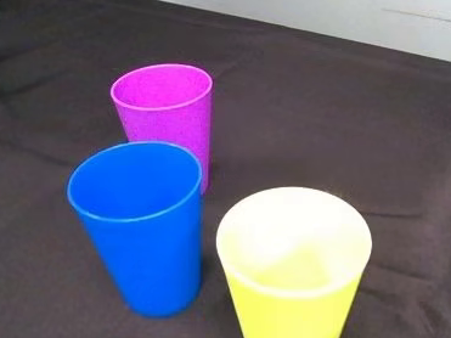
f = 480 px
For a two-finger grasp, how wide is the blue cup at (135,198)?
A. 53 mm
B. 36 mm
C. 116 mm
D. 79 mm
A.
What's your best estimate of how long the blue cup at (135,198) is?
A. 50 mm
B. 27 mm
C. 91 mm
C.
